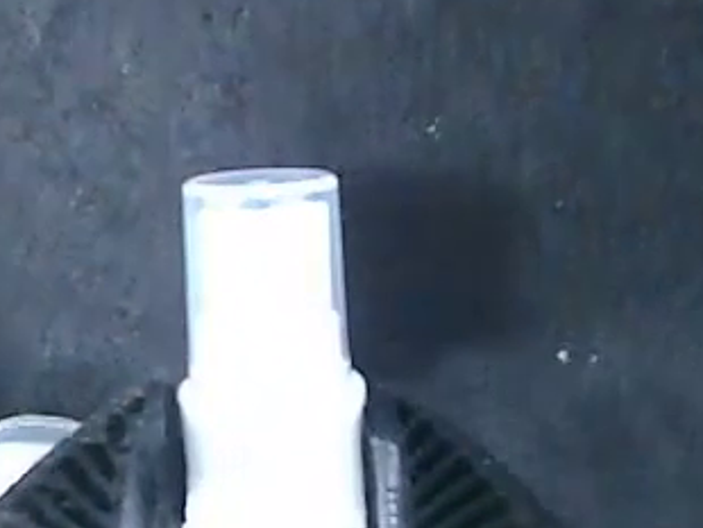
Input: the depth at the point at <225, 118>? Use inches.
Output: Roughly 5.5 in from the viewpoint.
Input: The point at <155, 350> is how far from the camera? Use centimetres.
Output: The point at <155, 350> sits about 15.2 cm away.
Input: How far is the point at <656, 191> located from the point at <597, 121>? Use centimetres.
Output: My estimate is 1.1 cm.
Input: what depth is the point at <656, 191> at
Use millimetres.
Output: The camera is 127 mm from the point at <656, 191>.
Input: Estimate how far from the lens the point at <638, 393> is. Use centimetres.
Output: 13.4 cm.
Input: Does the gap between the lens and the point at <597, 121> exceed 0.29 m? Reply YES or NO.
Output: NO.
